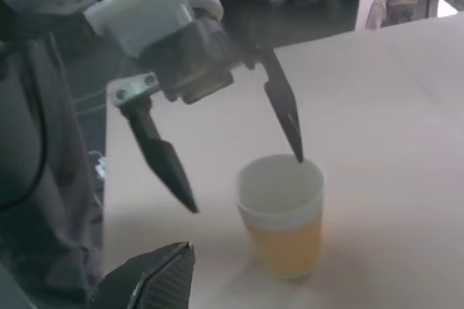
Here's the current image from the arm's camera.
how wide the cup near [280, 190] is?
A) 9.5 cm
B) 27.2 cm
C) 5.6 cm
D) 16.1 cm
C
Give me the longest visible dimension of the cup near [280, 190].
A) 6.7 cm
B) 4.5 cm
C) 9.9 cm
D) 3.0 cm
C
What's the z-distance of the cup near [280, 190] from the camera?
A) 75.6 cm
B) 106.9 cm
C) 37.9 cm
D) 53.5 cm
C
